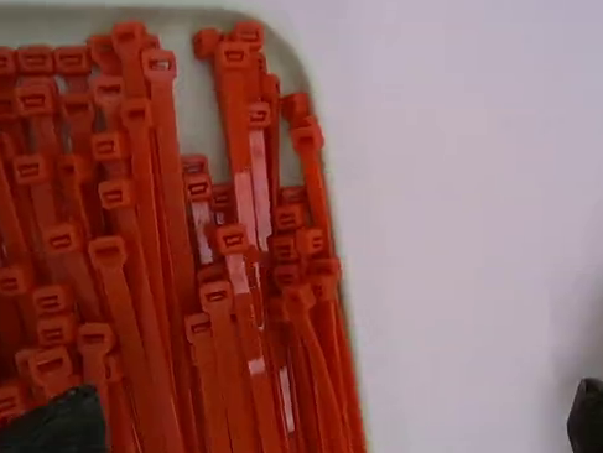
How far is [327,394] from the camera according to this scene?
15.9 cm

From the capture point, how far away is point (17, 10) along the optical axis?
14.2 centimetres

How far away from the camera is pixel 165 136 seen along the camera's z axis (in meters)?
0.147

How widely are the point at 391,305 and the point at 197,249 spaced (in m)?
0.080

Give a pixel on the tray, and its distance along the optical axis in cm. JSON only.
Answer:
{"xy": [217, 131], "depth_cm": 16.4}

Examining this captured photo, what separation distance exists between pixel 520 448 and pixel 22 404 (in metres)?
0.198

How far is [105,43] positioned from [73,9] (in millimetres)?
12

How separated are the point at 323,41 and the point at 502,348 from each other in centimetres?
14.9

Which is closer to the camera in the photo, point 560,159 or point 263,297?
point 263,297

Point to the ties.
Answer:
(152, 302)

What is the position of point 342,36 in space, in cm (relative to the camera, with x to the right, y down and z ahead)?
(1.6, -7.2, 18.4)

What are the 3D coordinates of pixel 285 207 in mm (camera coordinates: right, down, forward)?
(-5, -6, 161)

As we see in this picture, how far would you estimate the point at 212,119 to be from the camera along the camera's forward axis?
16.4 centimetres

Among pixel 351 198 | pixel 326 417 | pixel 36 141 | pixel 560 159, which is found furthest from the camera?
pixel 560 159

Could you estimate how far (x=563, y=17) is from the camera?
220 millimetres

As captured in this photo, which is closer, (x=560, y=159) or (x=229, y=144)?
(x=229, y=144)

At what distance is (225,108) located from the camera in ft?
0.510

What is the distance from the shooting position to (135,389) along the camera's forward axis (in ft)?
0.476

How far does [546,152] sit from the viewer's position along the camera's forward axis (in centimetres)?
21.6
